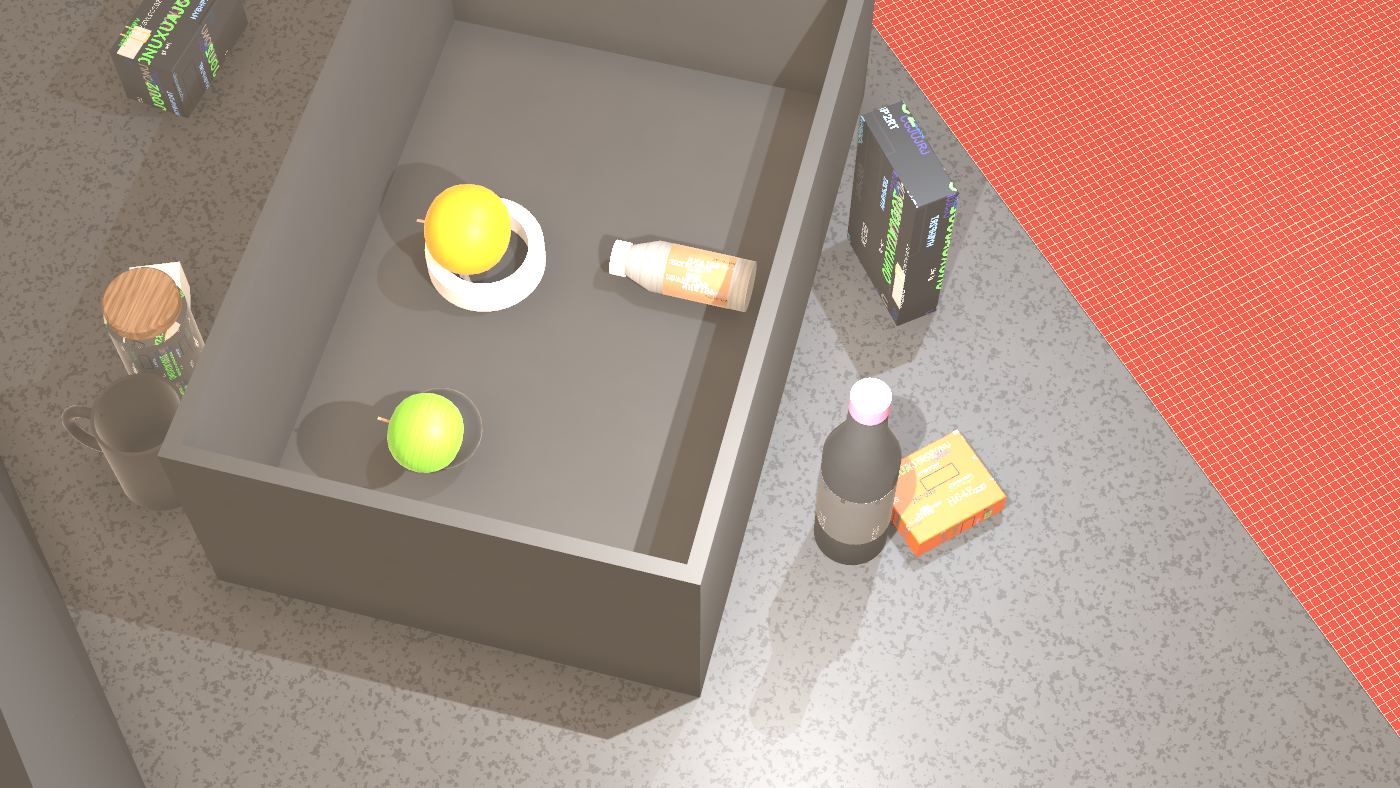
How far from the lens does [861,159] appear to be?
1.74 metres

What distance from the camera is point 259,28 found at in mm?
1972

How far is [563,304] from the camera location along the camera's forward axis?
1.82 metres

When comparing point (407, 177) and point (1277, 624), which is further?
point (407, 177)

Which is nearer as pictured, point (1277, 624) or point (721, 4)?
point (1277, 624)

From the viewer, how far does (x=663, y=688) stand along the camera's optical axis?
5.449 feet

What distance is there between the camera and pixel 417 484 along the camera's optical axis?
5.717 ft

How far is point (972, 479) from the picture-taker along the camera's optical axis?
1720 mm

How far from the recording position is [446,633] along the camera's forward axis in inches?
66.06

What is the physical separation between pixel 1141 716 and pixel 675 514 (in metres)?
0.40

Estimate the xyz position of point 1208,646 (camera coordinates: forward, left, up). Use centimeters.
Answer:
(167.8, -40.3, -20.0)

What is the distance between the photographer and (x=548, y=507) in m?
1.73

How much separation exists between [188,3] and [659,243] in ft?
1.59

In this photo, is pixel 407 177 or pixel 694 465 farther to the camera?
pixel 407 177

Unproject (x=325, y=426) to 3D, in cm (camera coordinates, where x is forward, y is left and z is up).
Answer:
(176.8, 31.2, -2.7)

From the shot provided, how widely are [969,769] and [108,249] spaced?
2.839 feet

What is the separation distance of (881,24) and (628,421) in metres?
1.31
